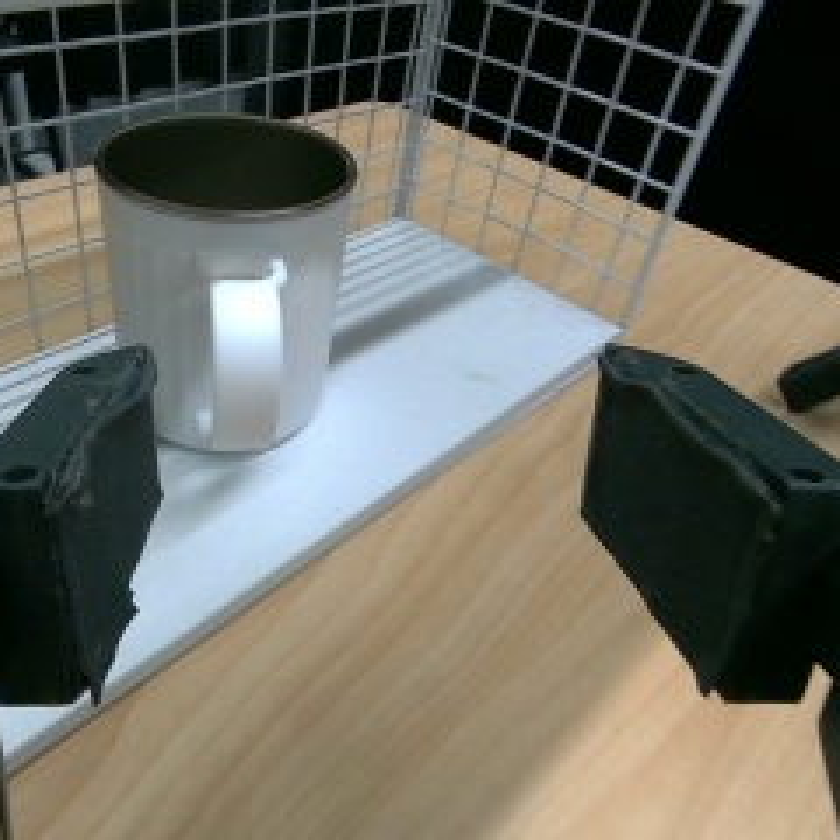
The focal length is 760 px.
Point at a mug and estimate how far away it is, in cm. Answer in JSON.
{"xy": [229, 278], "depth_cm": 22.0}
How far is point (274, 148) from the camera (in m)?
0.29
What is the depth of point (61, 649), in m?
0.08
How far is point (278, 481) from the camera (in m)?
0.28
